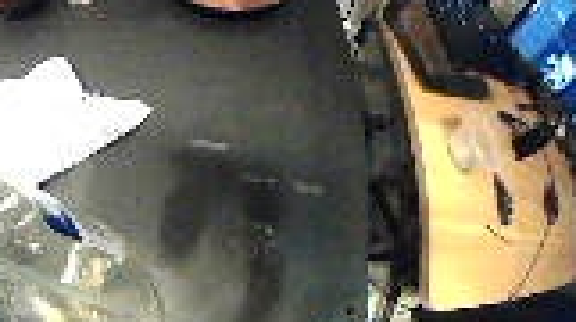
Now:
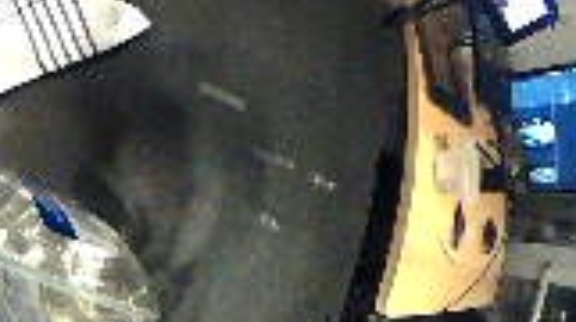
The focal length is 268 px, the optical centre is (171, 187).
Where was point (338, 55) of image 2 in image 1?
[308, 85]
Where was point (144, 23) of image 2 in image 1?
[147, 110]
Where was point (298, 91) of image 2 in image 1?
[274, 125]
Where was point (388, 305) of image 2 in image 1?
[433, 298]
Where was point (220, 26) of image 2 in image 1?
[202, 97]
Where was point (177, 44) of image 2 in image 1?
[173, 119]
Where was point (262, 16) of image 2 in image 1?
[235, 79]
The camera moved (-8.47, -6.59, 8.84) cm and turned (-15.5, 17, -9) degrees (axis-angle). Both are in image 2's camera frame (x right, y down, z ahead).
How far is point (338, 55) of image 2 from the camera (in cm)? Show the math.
Match in image 1: (308, 85)
Lens distortion: too large to triangulate
Depth by eye: about 29.9 cm
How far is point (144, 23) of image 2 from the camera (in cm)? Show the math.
Match in image 1: (147, 110)
Lens distortion: too large to triangulate
Depth by eye: about 22.5 cm
